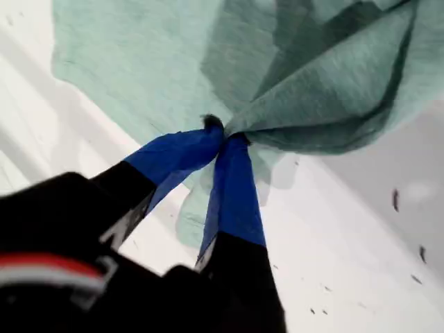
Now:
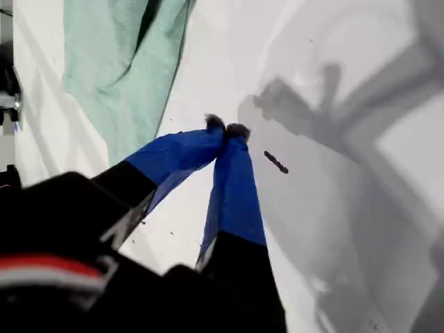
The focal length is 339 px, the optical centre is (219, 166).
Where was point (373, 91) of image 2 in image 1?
out of view
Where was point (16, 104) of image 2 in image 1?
out of view
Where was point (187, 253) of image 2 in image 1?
[288, 271]
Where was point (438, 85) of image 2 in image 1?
out of view
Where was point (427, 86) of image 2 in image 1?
out of view
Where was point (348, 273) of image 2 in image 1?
out of view
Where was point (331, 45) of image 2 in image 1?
out of view
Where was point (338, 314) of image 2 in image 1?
out of view
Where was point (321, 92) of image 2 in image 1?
out of view
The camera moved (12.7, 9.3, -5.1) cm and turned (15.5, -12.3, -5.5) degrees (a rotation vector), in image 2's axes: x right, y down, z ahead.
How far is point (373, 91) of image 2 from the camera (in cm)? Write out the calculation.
In image 1: out of view, so can't triangulate
Estimated depth ≈ 14.9 cm
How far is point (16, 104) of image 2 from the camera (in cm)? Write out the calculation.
In image 1: out of view, so can't triangulate
Estimated depth ≈ 69.5 cm
